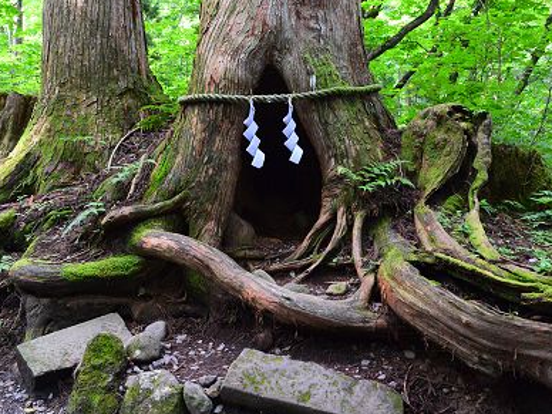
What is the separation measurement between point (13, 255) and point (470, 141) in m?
3.74

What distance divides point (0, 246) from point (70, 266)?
1.30m

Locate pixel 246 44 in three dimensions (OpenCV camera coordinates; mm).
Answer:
(-221, -1229, 3836)

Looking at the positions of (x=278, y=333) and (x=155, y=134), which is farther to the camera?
(x=155, y=134)

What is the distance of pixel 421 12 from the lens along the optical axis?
10029 millimetres

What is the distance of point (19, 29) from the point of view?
17.1 m

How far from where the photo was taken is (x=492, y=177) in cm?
412

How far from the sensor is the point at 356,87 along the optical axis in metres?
3.90

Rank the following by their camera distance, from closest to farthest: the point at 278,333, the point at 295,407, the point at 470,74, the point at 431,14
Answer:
1. the point at 295,407
2. the point at 278,333
3. the point at 470,74
4. the point at 431,14

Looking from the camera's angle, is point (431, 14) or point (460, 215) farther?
point (431, 14)

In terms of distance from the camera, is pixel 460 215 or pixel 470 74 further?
pixel 470 74

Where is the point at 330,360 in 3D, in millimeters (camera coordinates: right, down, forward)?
(302, 848, 2932)

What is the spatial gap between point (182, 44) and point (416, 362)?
842cm

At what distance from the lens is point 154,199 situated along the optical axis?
12.3 feet

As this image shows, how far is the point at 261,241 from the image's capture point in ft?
13.4

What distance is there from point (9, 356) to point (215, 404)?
1.71 m

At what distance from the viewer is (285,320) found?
9.76 feet

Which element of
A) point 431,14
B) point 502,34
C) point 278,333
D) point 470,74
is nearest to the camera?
point 278,333

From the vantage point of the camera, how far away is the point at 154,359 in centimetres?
308

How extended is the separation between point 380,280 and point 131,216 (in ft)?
5.77

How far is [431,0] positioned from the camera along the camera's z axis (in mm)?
9289

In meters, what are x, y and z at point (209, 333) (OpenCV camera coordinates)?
(-0.42, 0.80, 3.31)

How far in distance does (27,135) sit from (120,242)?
2.04 m
